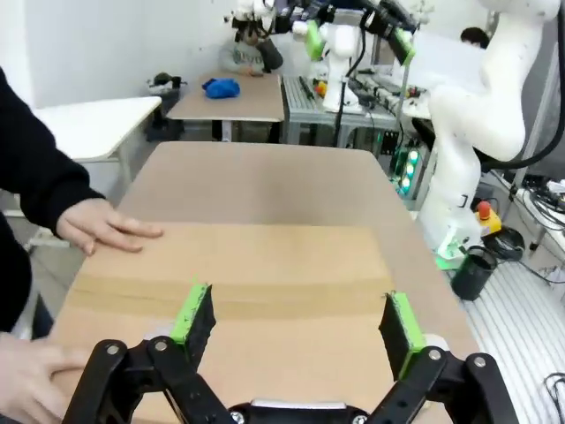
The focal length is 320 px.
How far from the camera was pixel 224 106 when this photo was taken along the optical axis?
1.62 m

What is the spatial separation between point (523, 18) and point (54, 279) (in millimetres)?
2204

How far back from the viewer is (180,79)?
258.1 cm

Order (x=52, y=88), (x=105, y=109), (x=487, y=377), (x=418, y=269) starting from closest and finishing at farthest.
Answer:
(x=487, y=377)
(x=418, y=269)
(x=105, y=109)
(x=52, y=88)

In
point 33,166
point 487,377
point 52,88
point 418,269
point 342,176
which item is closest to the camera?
point 487,377

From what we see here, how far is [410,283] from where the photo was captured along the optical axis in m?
0.47

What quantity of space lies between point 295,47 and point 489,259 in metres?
2.71

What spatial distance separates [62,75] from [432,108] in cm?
182.7

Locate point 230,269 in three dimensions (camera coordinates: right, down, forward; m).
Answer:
(-0.055, 0.057, 0.335)

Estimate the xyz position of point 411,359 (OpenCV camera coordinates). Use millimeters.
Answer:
(45, 50, 99)

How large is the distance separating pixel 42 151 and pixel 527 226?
117.9 cm

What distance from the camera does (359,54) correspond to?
155.3 cm

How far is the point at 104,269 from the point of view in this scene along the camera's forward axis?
0.32 meters

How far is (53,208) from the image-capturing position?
33.2cm

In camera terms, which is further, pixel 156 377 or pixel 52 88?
pixel 52 88

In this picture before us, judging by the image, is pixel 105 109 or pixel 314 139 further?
pixel 314 139

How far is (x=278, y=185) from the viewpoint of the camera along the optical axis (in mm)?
676

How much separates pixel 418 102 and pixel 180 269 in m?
1.81

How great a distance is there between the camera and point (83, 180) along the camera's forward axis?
381 millimetres

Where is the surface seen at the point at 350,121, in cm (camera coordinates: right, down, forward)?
(36.1, -51.2, 164.8)

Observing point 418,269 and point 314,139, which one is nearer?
point 418,269

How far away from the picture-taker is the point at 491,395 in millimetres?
71

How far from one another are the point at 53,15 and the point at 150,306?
180.4 centimetres
